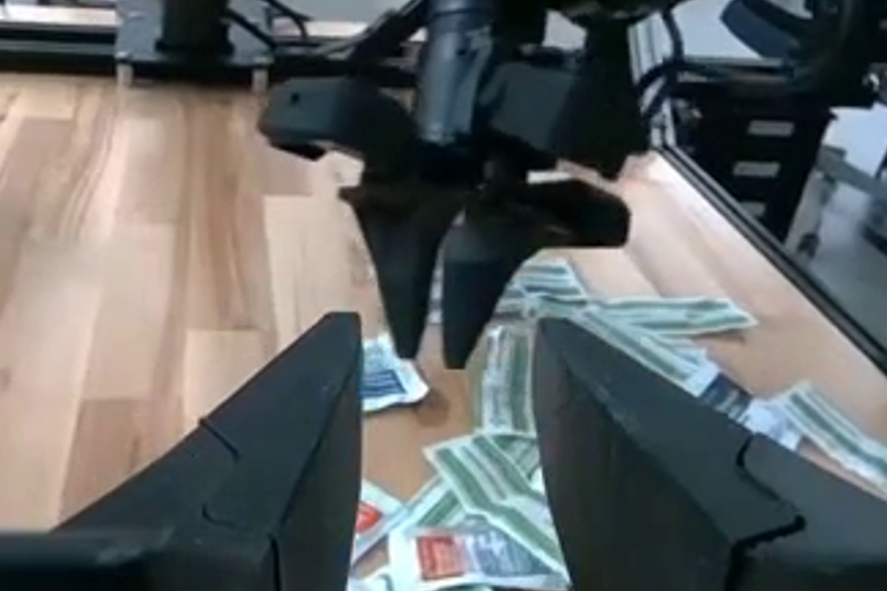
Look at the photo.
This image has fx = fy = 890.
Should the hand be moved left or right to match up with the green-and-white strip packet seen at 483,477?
right

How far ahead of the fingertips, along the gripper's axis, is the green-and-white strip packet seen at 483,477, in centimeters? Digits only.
21.3

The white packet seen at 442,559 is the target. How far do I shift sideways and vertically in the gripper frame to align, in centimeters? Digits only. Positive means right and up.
(1.1, -17.7)

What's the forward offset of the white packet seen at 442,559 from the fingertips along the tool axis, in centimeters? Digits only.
16.9

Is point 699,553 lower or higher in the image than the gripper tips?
lower

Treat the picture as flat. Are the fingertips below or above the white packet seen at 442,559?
above

